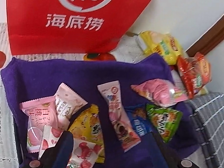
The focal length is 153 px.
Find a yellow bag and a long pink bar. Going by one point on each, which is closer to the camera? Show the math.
Yellow bag: at (162, 47), depth: about 37.3 cm
Long pink bar: at (118, 116), depth: about 24.9 cm
Compare the depths: 24.9 < 37.3
Closer: long pink bar
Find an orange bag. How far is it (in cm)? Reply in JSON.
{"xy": [194, 74], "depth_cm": 39.3}
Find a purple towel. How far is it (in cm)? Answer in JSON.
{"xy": [54, 77], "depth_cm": 24.0}
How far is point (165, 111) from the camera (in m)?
0.271
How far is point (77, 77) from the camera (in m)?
0.263
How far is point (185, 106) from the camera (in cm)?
29.8
